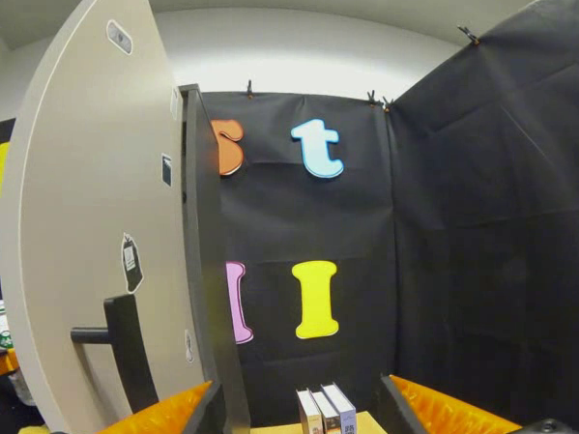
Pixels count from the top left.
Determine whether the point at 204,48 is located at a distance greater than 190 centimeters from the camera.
no
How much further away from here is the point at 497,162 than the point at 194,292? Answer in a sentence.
It's 25.6 centimeters deeper.
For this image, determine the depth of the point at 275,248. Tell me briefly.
Approximately 106.4 centimeters.
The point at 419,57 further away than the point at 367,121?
yes
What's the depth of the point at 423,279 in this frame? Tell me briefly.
Looks like 101.2 centimeters.
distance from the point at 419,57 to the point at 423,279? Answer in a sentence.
It's about 148.5 centimeters.
